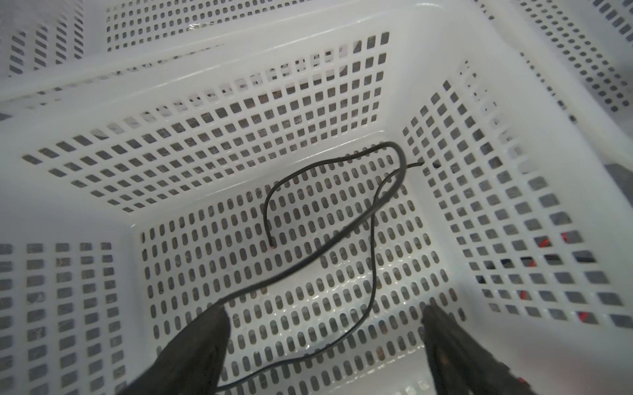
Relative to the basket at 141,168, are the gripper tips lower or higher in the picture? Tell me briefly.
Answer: In the picture, the gripper tips appear lower than the basket at 141,168.
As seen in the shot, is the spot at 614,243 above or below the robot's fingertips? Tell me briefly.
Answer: In the shot, the spot at 614,243 is above the robot's fingertips.
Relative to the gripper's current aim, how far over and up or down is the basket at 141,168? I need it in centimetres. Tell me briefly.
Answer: About 13.4 cm left and 2.9 cm up.
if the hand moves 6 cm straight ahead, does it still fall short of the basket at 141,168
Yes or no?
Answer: Yes
